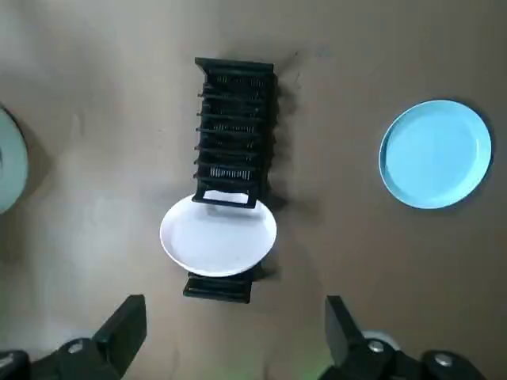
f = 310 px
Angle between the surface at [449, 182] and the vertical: 87°
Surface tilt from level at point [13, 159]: 82°
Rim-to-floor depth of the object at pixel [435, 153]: 1.2cm
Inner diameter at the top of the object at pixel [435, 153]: 17.1cm
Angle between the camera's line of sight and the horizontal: 78°
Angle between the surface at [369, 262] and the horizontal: 0°
